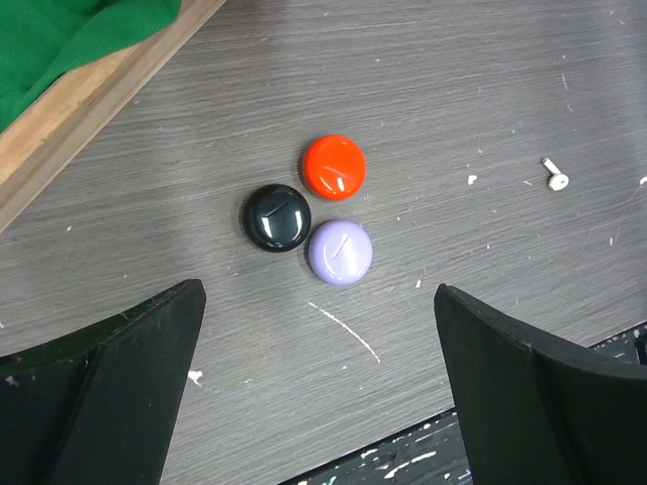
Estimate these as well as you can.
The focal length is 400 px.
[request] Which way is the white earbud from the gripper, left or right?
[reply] right
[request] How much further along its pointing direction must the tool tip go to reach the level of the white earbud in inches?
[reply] approximately 7.9 inches
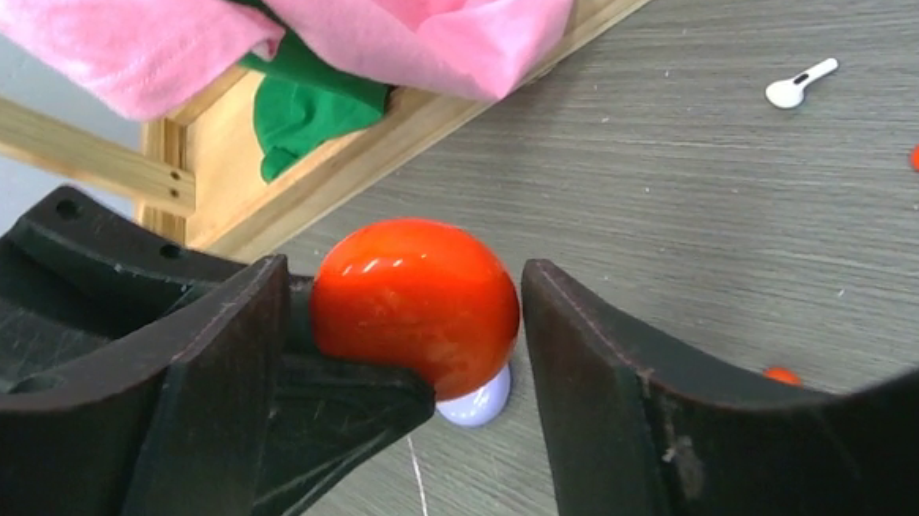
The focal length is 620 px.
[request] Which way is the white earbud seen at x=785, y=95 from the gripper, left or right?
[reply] right
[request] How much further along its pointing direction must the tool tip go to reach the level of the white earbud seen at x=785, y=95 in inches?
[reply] approximately 5.8 inches
